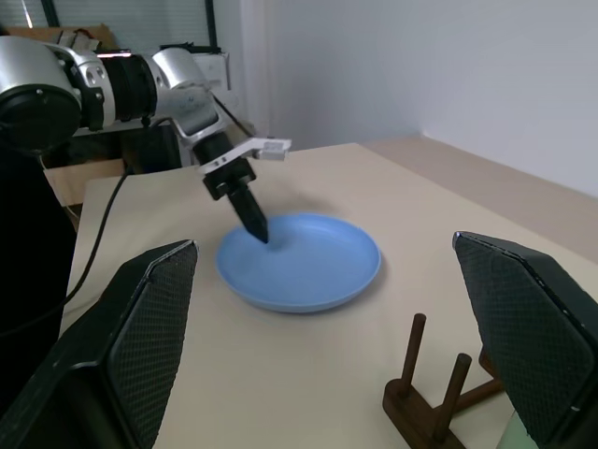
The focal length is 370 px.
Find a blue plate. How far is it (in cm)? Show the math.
Position in the image: (319, 261)
Opposite edges: (220, 273), (380, 254)
Apparent size = sqrt((380 - 220)**2 + (273 - 254)**2) = 161 px
True size ~ 17.7 cm
Depth = focal length * true size / apparent size = 370 * 17.7 / 161 = 40.7 cm
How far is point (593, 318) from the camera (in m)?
0.06
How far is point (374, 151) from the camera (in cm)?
81.2
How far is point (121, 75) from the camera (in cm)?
34.0
